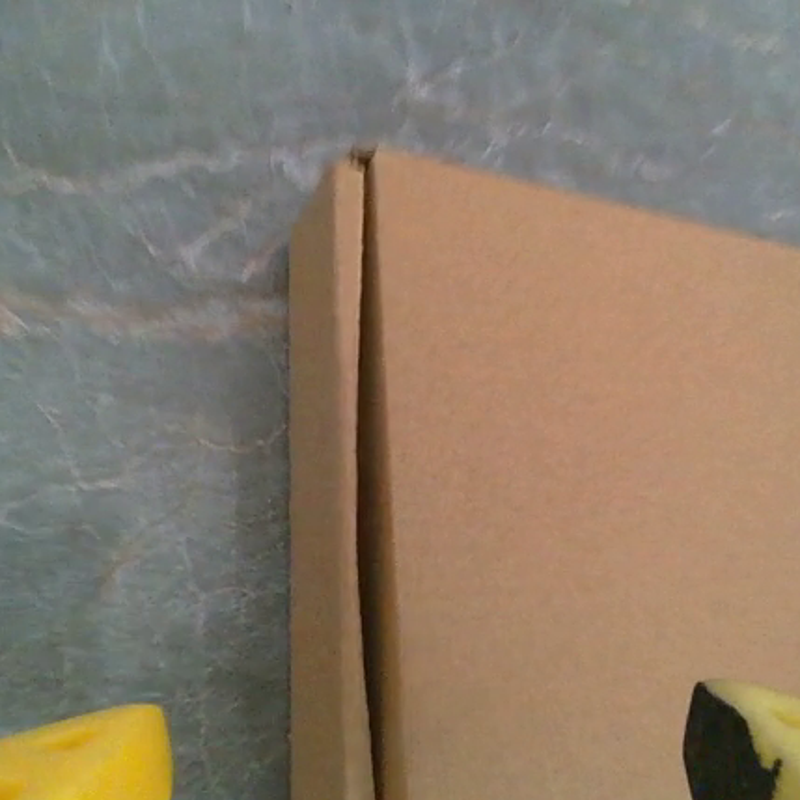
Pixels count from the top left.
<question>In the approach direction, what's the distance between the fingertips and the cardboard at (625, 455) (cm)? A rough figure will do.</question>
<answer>8 centimetres</answer>
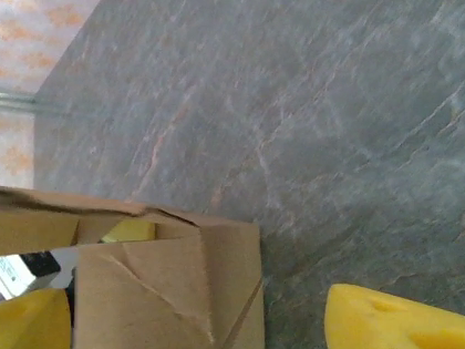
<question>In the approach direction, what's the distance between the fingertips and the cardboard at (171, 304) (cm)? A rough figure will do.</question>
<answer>2 centimetres</answer>
